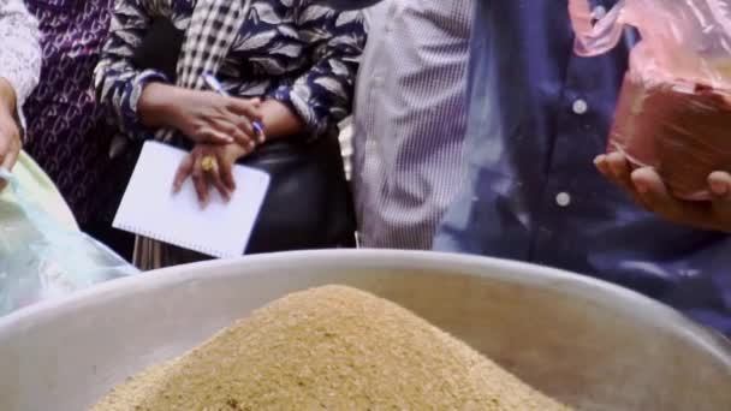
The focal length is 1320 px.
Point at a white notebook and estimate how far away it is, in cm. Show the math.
Position in the image: (185, 207)
Opposite edges: (125, 191), (255, 220)
Size in pixels = √((255 − 125)² + (220 − 191)²) = 133 px
Real size ≈ 19.8 cm
Depth = focal length × real size ÷ size in pixels = 1320 × 19.8 ÷ 133 = 196.5 cm
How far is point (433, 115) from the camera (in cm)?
187.2
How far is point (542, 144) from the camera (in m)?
1.47
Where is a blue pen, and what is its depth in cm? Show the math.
Position in the image: (223, 91)
Opposite edges: (204, 73), (263, 132)
Size in pixels = √((263 − 204)² + (132 − 73)²) = 83 px
Real size ≈ 12.6 cm
Depth = focal length × real size ÷ size in pixels = 1320 × 12.6 ÷ 83 = 200.4 cm
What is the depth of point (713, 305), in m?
1.41
